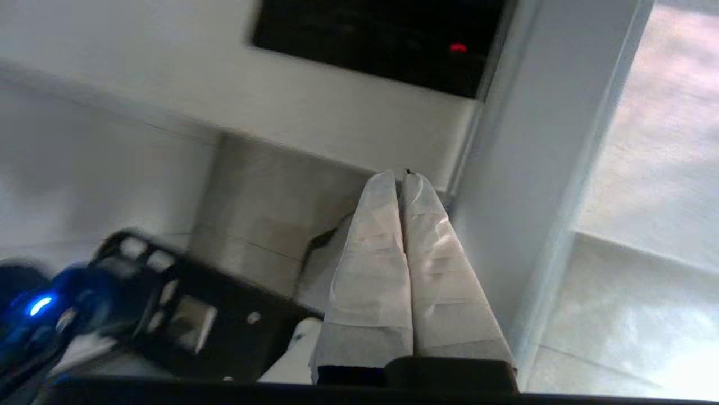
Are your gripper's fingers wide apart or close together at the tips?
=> The fingertips are close together, nearly closed.
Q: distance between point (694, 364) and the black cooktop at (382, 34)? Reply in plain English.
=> Somewhere around 1.291 m.
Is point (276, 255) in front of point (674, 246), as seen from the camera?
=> no
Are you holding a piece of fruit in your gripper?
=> No, there is no fruit in your gripper.
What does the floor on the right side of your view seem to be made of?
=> Pale tiles
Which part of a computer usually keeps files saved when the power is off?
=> The storage drive
